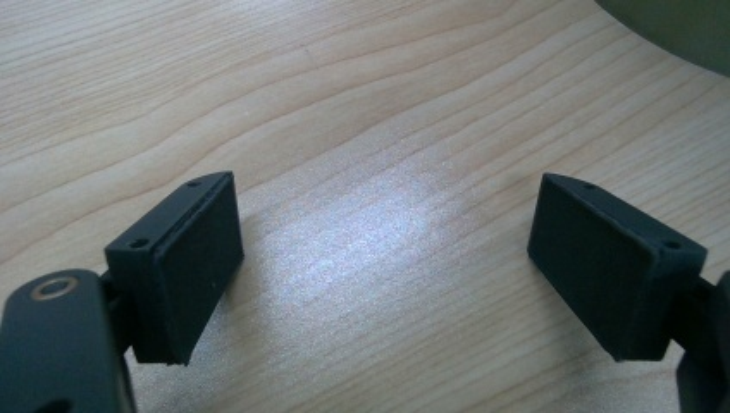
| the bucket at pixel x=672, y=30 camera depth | 13.2cm. |
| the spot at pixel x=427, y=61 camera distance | 13.2cm. |
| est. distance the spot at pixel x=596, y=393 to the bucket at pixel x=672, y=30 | 12.7cm. |
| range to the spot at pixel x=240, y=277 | 10.1cm. |
